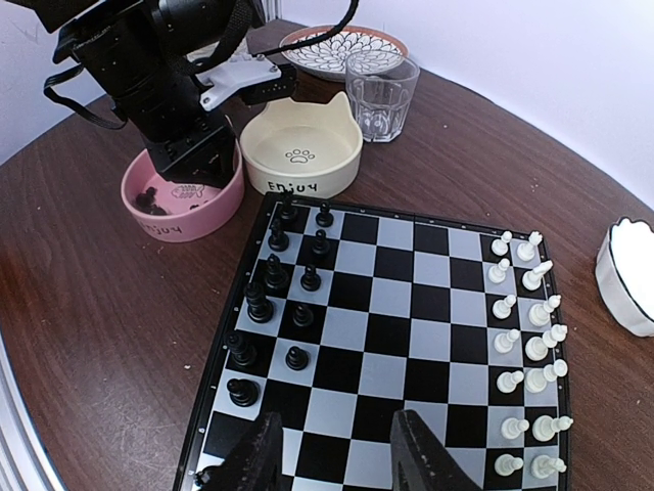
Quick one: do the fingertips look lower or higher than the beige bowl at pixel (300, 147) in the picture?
The fingertips are lower in the picture.
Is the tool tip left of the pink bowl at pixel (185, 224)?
Nope
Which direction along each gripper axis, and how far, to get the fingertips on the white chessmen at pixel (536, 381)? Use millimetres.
Measured from the fingertips in the end effector's frame, the white chessmen at pixel (536, 381) lies 151 millimetres right, 94 millimetres down and 93 millimetres forward.
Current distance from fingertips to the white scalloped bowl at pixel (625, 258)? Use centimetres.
39.1 centimetres.
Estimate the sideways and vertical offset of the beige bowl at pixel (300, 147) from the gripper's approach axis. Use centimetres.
To center the beige bowl at pixel (300, 147) on the tool axis, the gripper moves 3.8 centimetres left and 3.3 centimetres up.
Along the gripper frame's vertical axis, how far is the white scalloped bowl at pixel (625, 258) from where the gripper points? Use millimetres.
For the arm to point straight at the white scalloped bowl at pixel (625, 258), its up/down shift in the end effector's frame is 48 millimetres down.
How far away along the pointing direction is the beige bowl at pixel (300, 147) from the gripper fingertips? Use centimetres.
32.3 centimetres from the fingertips.
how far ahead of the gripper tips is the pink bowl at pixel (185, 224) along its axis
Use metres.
0.213 metres or so.
